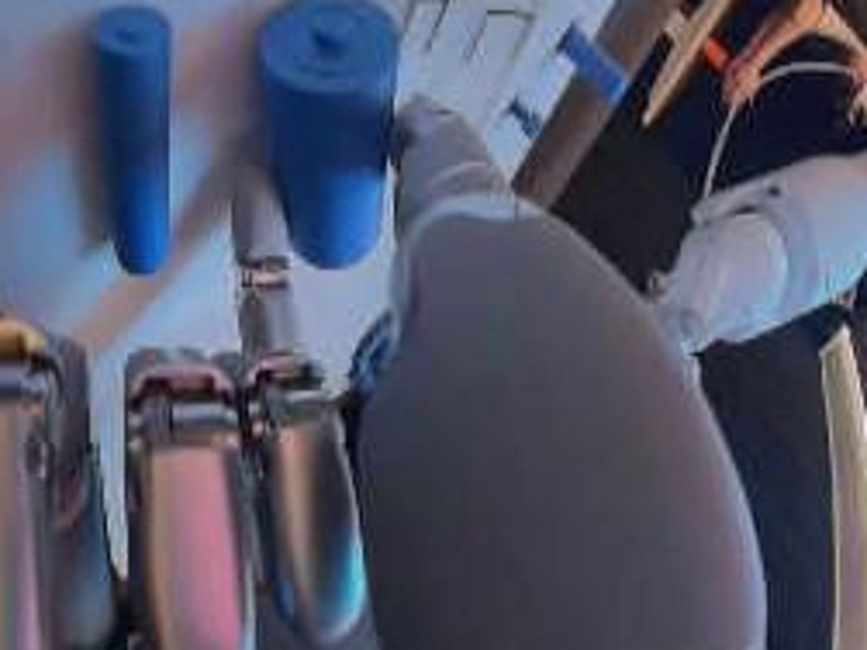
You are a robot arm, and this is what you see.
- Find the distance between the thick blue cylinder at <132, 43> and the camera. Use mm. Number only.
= 71
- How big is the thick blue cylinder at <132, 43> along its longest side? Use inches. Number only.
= 1.8
